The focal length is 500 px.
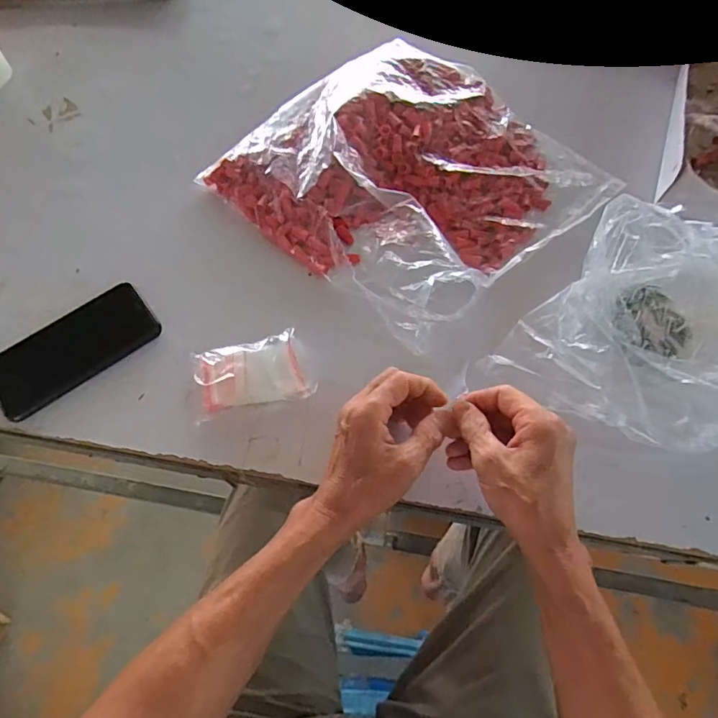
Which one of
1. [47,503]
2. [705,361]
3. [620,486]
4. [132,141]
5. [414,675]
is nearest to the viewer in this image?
[705,361]

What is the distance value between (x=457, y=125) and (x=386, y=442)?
0.39 meters

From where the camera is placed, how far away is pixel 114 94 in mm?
711

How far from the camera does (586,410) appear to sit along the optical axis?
1.433 ft

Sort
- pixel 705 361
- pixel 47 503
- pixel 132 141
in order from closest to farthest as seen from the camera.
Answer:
pixel 705 361 < pixel 132 141 < pixel 47 503

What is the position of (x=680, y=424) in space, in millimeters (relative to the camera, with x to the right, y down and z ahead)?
(271, 55, 419)

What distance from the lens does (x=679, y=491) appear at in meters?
0.55

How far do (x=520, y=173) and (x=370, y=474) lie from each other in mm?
387

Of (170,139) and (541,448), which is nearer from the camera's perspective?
(541,448)

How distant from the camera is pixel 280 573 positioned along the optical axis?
1.164ft

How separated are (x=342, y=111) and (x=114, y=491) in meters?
0.94

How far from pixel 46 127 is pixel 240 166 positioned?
31.0cm

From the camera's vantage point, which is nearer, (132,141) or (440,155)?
(440,155)

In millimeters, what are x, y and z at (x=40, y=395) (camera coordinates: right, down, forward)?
(-303, 35, 473)

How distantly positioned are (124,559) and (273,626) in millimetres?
973

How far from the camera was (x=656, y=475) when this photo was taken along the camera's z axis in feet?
1.85

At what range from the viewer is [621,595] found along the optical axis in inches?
41.18

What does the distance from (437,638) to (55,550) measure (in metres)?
1.04

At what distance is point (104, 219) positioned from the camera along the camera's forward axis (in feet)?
2.14

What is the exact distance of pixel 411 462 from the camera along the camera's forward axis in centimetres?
37.1

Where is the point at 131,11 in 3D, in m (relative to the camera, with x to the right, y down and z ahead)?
(-0.347, -0.529, 0.755)

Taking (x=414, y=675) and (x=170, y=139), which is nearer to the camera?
(x=414, y=675)

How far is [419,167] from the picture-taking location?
546 millimetres
